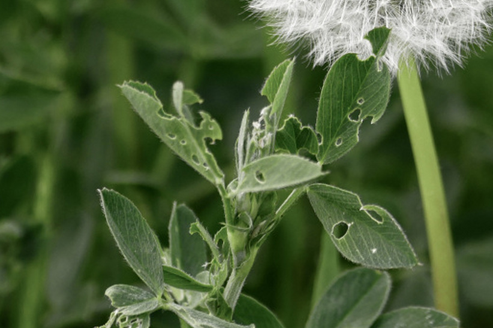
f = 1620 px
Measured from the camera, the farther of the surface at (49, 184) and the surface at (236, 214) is the surface at (49, 184).
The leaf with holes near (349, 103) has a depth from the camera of 23.6cm.
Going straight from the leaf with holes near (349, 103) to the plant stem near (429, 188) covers 2.8cm.
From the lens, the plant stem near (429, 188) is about 25.5cm away.
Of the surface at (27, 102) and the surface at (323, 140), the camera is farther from the surface at (27, 102).
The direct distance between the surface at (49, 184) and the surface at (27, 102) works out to 2.6cm.
